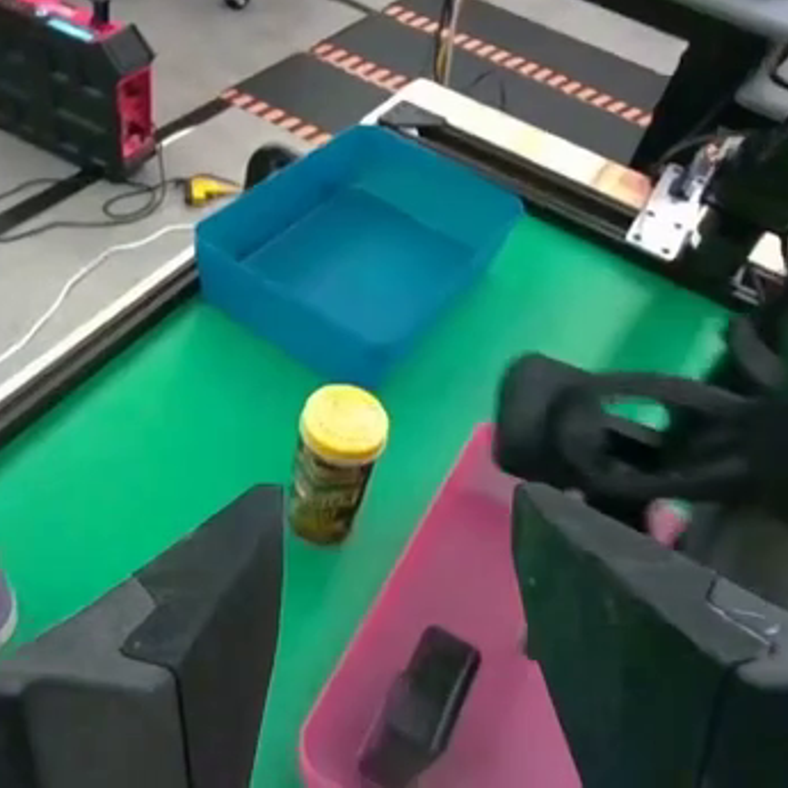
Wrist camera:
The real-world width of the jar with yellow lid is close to 0.04 meters.
